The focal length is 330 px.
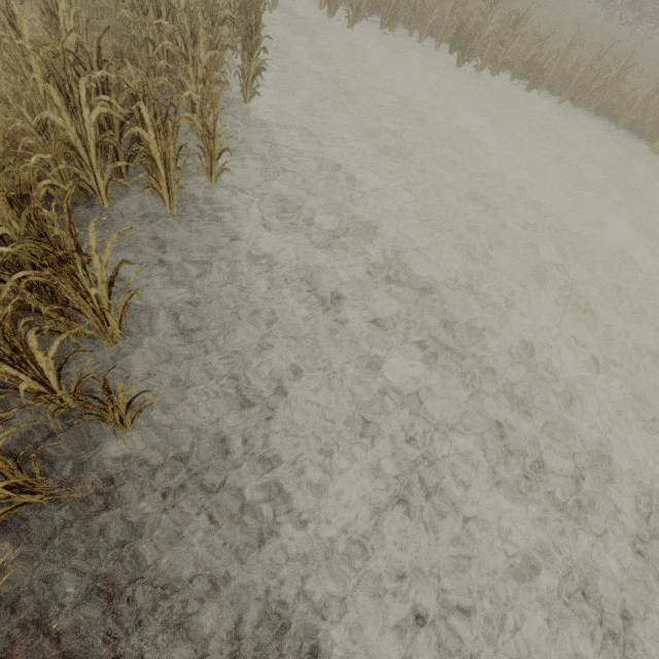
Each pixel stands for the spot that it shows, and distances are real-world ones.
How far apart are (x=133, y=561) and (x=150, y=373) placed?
1808 mm

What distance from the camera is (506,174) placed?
9461 mm

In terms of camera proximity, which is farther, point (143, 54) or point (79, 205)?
point (143, 54)

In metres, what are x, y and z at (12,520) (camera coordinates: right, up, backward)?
(-2.72, -1.64, -2.83)

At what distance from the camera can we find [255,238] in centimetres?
536

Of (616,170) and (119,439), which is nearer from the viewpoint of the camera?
(119,439)

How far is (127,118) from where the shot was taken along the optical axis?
14.6ft

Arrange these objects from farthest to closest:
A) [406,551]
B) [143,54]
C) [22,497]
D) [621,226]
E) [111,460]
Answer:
[621,226]
[143,54]
[406,551]
[111,460]
[22,497]

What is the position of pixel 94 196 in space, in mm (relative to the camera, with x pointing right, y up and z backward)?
(-3475, 1970, -4867)

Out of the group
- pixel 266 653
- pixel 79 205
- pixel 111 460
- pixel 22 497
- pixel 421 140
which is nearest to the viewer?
pixel 22 497

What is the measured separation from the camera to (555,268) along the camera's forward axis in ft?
24.8

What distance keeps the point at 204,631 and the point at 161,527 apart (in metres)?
0.93

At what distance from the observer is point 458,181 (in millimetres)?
8406

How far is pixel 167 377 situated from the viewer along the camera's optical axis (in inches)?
150

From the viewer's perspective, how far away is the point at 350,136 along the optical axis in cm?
800

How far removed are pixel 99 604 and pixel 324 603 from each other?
1933 millimetres

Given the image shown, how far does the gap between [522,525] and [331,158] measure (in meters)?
7.35

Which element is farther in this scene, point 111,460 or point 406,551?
point 406,551

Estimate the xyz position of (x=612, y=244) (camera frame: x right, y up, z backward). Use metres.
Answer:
(7.73, 2.32, -9.01)

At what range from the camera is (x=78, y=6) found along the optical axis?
5.23 meters

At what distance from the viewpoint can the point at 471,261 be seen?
6750 mm

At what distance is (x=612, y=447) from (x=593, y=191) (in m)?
9.11

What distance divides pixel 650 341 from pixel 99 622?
1001 cm
